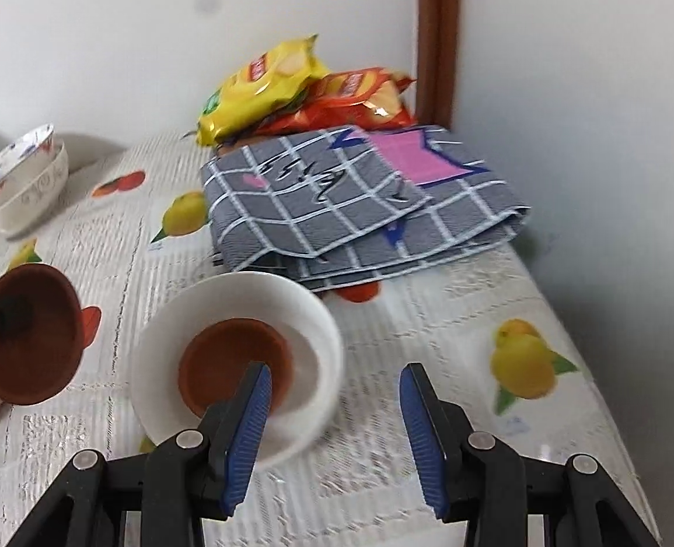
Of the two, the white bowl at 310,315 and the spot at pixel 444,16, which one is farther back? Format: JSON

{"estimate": "spot at pixel 444,16"}

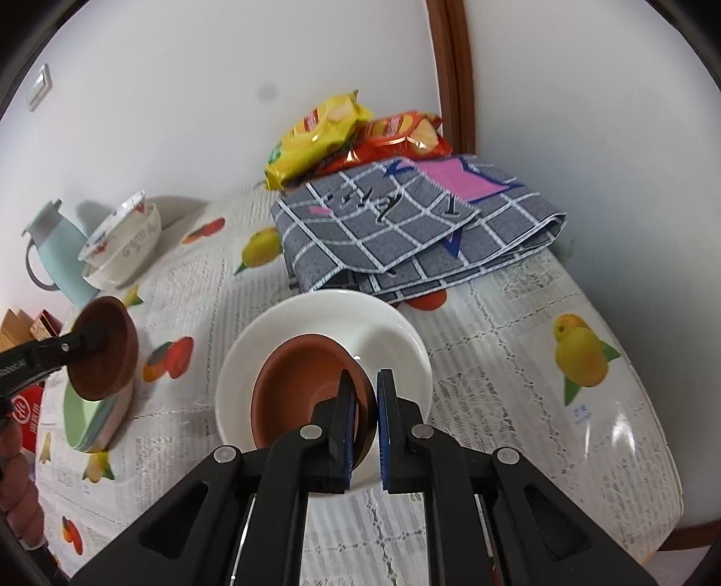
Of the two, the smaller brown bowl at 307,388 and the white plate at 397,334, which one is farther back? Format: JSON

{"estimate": "white plate"}

